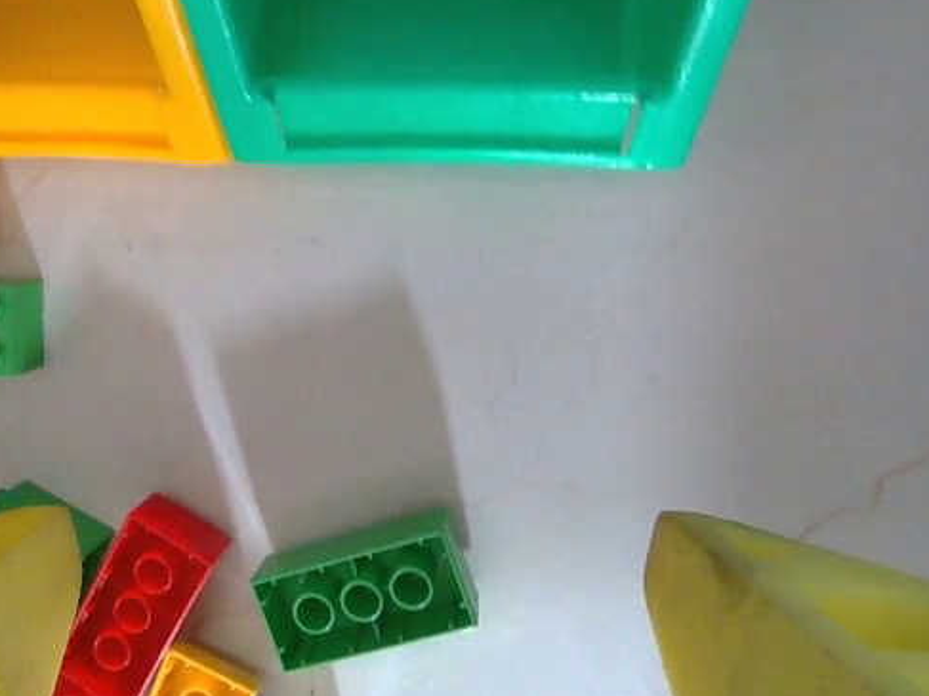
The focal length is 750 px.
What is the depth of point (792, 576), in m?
0.073
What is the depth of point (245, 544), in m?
0.255
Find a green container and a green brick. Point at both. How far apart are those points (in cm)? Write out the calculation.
Green container: at (367, 35), depth ≈ 22.8 cm
Green brick: at (388, 584), depth ≈ 22.8 cm
Offset across the image ≈ 16.8 cm
Depth offset = 22.8 − 22.8 = 0.0 cm
Straight-line distance = √(offset across the image² + depth offset²) = √(16.8² + 0.0²) = 16.8 cm
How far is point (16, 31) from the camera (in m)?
0.247
